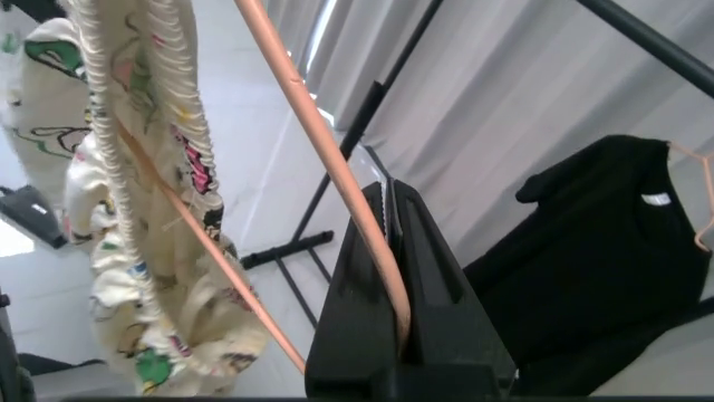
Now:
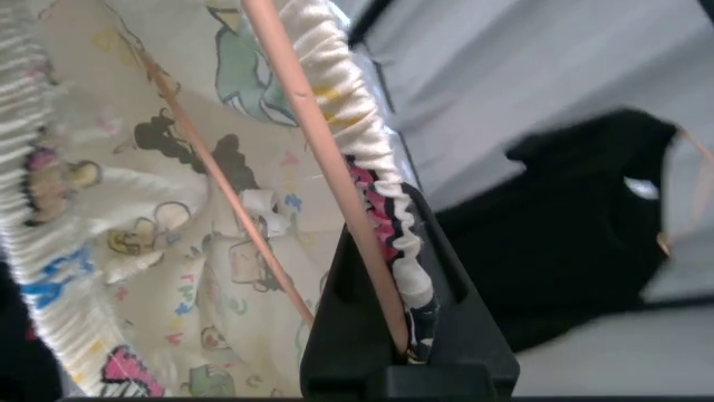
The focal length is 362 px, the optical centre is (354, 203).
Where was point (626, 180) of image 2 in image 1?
[642, 196]
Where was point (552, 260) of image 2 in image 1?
[603, 283]
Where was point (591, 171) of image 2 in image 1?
[606, 196]
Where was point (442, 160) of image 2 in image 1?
[453, 218]
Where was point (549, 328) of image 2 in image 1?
[625, 349]
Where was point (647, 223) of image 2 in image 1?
[676, 231]
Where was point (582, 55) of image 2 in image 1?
[553, 99]
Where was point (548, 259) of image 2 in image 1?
[598, 283]
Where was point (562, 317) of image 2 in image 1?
[634, 334]
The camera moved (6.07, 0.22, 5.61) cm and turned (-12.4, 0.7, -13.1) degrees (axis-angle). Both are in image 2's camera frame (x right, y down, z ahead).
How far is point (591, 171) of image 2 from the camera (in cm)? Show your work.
Same point in image 1: (606, 196)
Lens distortion: small
Corrected for the turn = (606, 196) rotated by (12.4, -0.7, 13.1) degrees = (606, 175)
Shift in x = 606 - 591 = 15 px
Pixels from centre = 606 - 354 = 252 px
Depth = (focal length * move right - pixels from centre * move ahead) / shift = (362 * 6.07 - 252 * 5.61) / 15 = (2197.34 - 1413.72) / 15 = 783.62 / 15 = 52.2 cm
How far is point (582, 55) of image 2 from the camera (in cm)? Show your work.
Same point in image 1: (553, 99)
Lens distortion: small
Corrected for the turn = (553, 99) rotated by (12.4, -0.7, 13.1) degrees = (591, 62)
Shift in x = 591 - 582 = 9 px, too small to triangulate
Estimated depth ~ 107.9 cm
